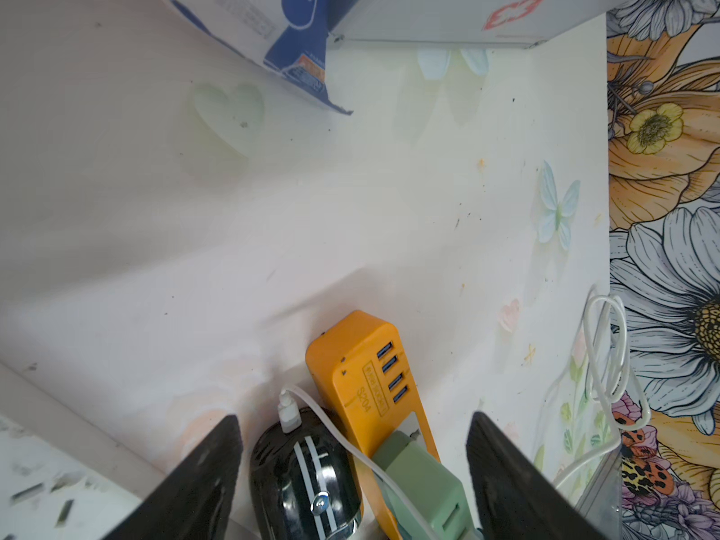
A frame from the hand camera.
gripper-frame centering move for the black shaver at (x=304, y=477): Left: 3 cm; down: 8 cm
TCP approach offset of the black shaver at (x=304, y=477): 3 cm
